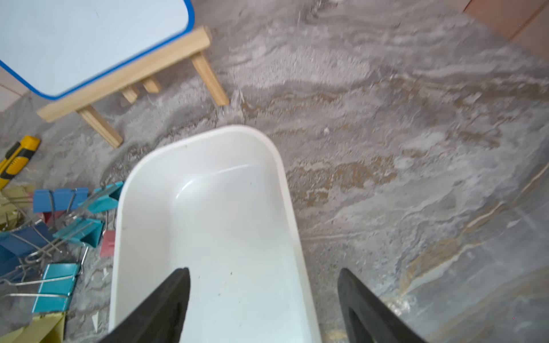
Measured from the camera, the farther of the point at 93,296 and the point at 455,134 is the point at 93,296.
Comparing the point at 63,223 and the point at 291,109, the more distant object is the point at 63,223.
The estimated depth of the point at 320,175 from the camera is 21.6cm.
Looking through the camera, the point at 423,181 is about 18.9cm away.
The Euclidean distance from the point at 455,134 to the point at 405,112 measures 4.8cm.
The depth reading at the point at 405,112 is 21.1cm.
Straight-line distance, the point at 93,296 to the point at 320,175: 32.3cm.
